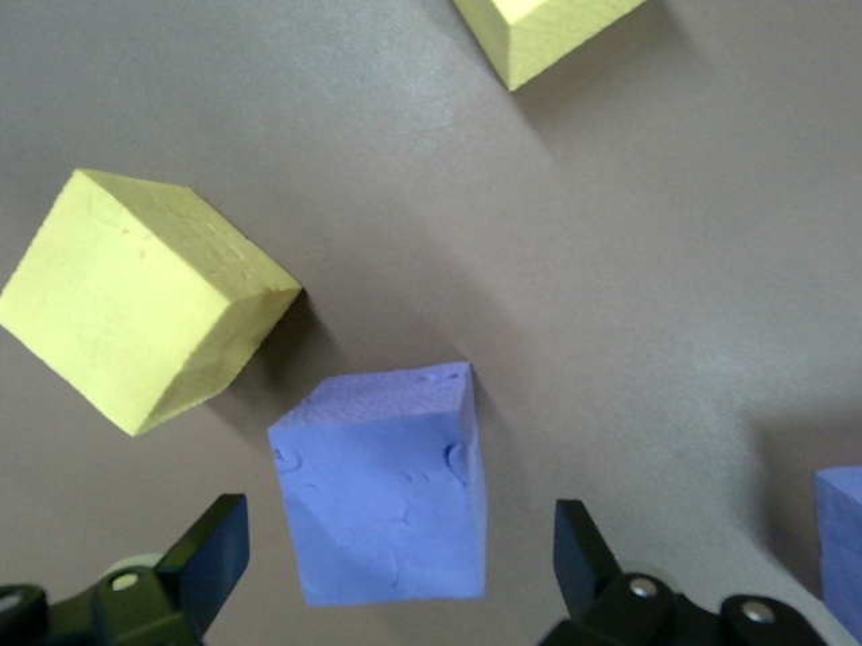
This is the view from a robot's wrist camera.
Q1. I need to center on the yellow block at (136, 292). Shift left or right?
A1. left

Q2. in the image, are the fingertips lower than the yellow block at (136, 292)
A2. yes

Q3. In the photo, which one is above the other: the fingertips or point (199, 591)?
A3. the fingertips

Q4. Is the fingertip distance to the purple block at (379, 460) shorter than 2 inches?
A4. yes

